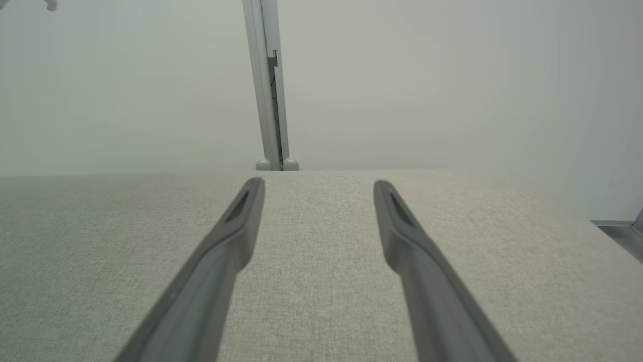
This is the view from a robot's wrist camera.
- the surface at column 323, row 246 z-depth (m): 0.264
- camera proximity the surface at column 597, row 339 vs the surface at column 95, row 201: surface at column 597, row 339
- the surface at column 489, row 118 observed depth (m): 0.625
